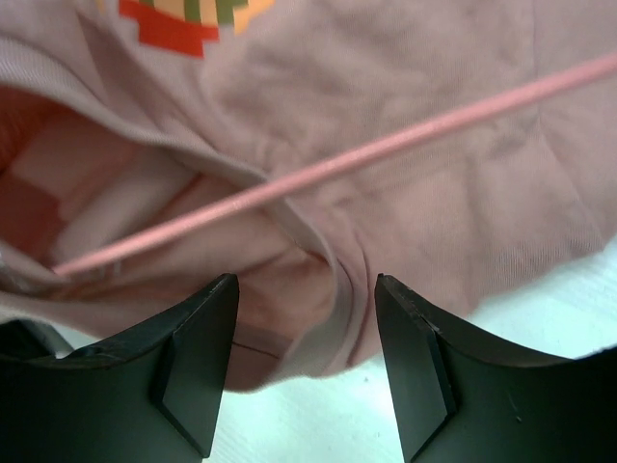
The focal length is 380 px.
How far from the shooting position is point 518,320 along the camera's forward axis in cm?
15.5

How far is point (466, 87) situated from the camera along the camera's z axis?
0.524ft

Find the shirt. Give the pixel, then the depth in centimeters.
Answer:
(348, 288), 16.4 centimeters

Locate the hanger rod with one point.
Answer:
[386, 149]

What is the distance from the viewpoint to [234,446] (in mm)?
205

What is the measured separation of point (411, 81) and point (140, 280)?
14.2 cm

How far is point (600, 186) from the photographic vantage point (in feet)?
0.465

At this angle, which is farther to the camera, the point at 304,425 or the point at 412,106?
the point at 304,425

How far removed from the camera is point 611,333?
0.466ft

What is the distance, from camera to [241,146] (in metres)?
0.173

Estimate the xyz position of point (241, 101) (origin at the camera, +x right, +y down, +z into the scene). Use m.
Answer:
(-0.029, -0.058, 0.171)

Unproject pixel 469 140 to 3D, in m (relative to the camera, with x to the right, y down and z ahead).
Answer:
(0.068, -0.037, 0.157)

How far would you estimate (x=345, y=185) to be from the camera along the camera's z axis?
0.560 ft

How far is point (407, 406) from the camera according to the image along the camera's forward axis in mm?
100

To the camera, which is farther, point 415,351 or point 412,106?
point 412,106

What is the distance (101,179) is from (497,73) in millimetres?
170

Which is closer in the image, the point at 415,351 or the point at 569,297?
the point at 415,351

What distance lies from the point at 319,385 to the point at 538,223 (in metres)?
0.122

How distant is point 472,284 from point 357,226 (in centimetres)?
5.4
